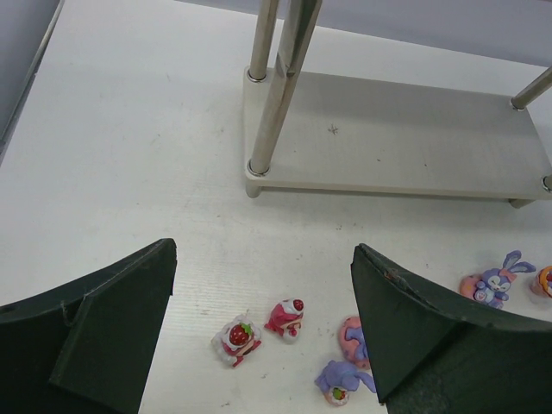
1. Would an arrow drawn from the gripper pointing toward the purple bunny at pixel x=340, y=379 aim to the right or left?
right
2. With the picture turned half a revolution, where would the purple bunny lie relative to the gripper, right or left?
left
